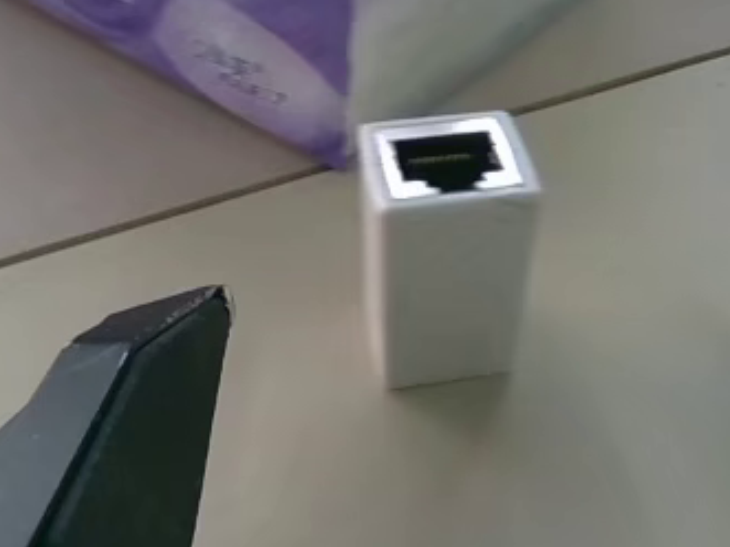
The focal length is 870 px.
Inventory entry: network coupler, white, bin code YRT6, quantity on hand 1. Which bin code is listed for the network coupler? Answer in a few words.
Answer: YRT6
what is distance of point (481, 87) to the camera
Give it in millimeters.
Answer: 169
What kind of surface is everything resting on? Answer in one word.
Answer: Tile
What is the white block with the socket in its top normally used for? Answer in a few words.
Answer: Connecting network cables
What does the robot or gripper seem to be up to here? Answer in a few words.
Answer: Reaching for a small white object
